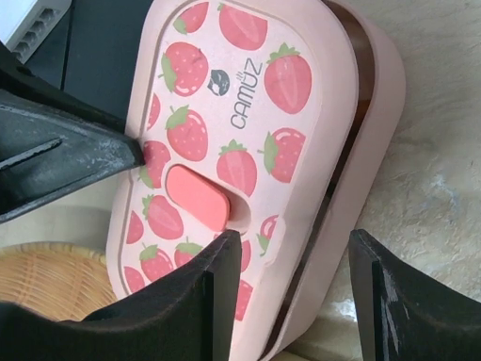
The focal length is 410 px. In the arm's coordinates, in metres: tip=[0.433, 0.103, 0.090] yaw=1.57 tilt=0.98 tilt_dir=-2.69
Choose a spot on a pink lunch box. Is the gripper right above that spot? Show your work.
Pink lunch box: at (268, 89)
Where the gripper would land: (376, 231)
Offset right in the image ≈ -0.010 m
Offset up in the image ≈ 0.059 m
Image right, in the arm's axes = (cos(yaw), sin(yaw)) = (cos(1.57), sin(1.57)) = (0.001, 1.000)
Image up, in the arm's axes = (-sin(yaw), cos(yaw)) = (-1.000, 0.001)
Move = offset right · image right + offset up · image up = -0.010 · (0.001, 1.000) + 0.059 · (-1.000, 0.001) = (-0.059, -0.010) m
Goal = tip + move = (0.433, 0.103) + (-0.059, -0.010) = (0.374, 0.093) m
Length of the move = √((-0.059)² + (-0.010)²) = 0.060 m
Lined up (within 0.02 m)? 0.060 ≥ 0.02, so no
